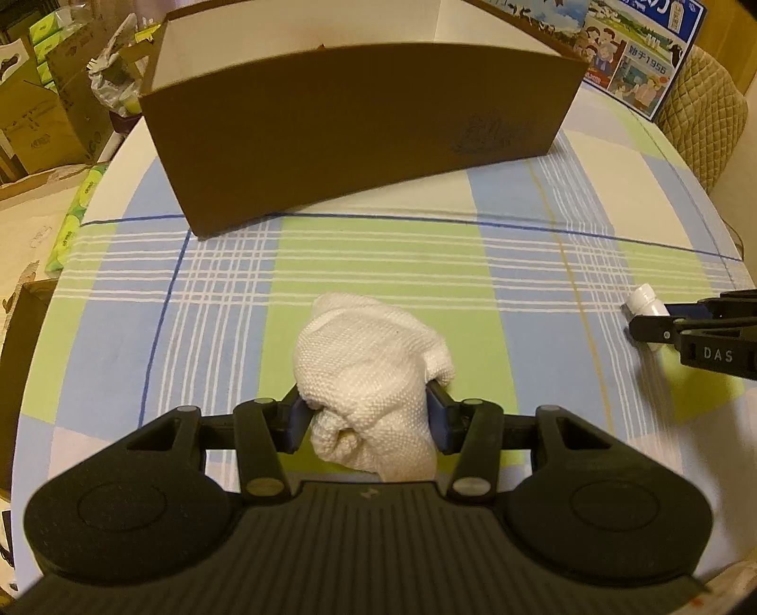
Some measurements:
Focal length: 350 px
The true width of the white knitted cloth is 0.049 m.
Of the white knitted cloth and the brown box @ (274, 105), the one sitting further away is the brown box.
